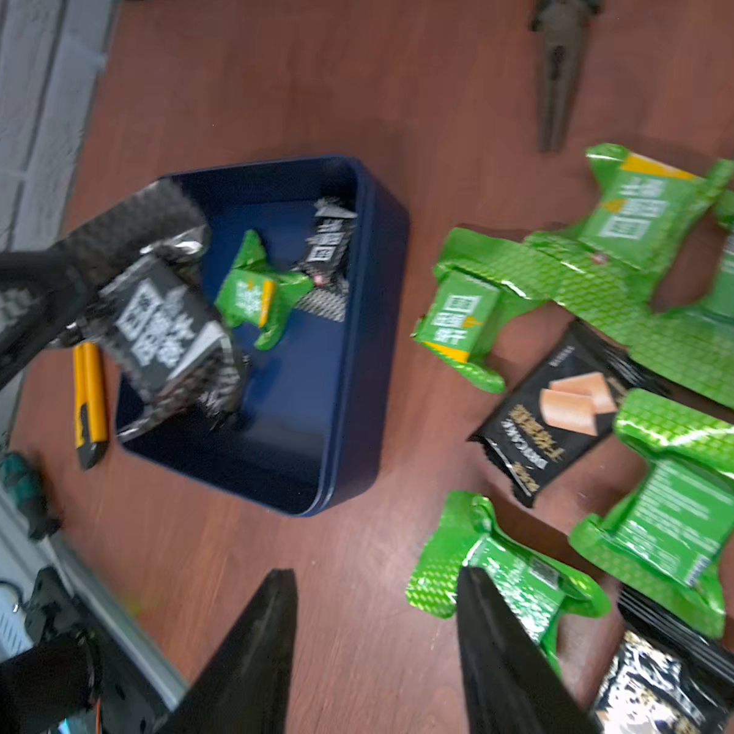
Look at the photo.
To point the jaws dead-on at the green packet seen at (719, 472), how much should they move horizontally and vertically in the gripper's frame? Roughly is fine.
Go 14 centimetres right and 3 centimetres down.
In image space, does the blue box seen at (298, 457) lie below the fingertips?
Nope.
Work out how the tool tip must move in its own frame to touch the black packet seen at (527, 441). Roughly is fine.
It's 7 centimetres right, 4 centimetres down and 10 centimetres forward.
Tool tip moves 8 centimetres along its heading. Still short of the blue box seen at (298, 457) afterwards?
Yep
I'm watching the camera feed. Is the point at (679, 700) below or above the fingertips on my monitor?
In the picture, the point at (679, 700) is below the fingertips.
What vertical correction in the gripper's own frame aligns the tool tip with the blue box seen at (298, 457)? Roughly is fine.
The gripper's vertical error to the blue box seen at (298, 457), expressed in its own frame, is 9 centimetres down.
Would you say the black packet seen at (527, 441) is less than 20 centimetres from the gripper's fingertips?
Yep
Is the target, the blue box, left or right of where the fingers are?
Left, judging by the image.
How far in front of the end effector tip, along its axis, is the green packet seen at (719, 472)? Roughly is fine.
Approximately 7 centimetres.
